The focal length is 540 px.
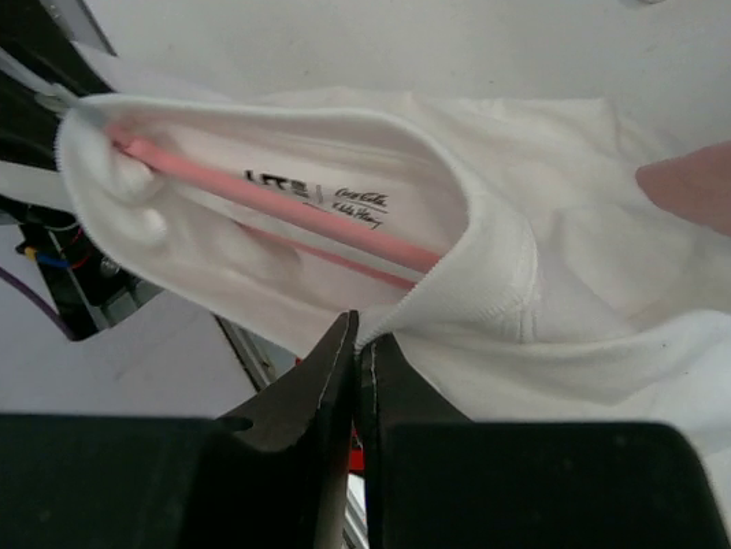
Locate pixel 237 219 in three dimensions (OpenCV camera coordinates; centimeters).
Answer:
(-4.3, -1.8, 18.0)

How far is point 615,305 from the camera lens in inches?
14.28

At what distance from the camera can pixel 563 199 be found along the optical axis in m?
0.384

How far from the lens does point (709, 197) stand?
0.899ft

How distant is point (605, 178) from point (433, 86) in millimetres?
151

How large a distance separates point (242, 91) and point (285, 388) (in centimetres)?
42.6

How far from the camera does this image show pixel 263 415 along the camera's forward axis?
0.079 m

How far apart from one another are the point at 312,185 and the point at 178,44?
405mm

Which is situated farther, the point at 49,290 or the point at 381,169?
the point at 49,290

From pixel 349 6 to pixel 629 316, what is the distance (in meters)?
0.337

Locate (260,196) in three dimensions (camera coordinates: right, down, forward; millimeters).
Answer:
(-32, -24, 163)

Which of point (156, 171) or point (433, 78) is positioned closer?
point (156, 171)

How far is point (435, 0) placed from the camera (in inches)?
17.09

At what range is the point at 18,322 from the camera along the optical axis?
0.490m

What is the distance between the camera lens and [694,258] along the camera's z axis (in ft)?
1.166

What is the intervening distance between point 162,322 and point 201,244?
291 millimetres

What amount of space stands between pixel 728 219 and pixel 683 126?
11.2 centimetres

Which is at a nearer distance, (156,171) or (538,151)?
(156,171)

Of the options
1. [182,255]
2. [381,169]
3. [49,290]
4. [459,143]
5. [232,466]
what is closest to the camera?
[232,466]

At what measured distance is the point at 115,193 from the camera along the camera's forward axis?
167mm

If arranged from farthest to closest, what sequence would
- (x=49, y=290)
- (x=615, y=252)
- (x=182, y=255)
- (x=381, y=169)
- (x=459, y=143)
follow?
1. (x=49, y=290)
2. (x=459, y=143)
3. (x=615, y=252)
4. (x=182, y=255)
5. (x=381, y=169)

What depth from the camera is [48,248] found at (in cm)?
47.1

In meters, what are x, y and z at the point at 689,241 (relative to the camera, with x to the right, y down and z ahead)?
(0.223, -0.023, 0.358)
